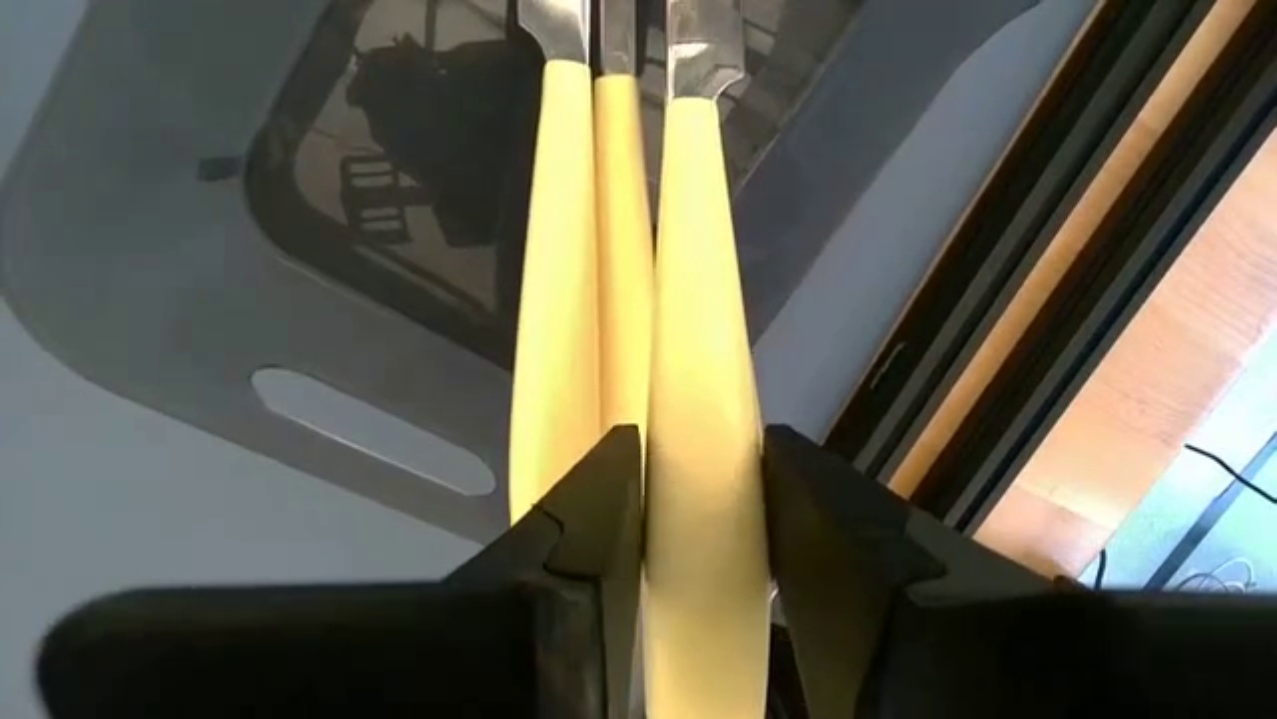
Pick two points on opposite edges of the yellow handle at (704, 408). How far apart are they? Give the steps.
Physical size ≈ 1.7 cm
Edge pixels: (651, 408), (757, 408)
Size in the image = 757 - 651 = 106 px
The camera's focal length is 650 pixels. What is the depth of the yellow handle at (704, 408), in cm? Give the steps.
Depth = focal length * physical size / size in the image = 650 * 1.7 / 106 = 10.4 cm
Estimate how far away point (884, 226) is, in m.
0.222
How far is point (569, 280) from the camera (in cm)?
12.5
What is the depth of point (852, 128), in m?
0.206
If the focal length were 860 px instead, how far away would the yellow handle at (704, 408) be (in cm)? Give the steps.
Depth = focal length * physical size / size in the image = 860 * 1.7 / 106 = 13.8 cm
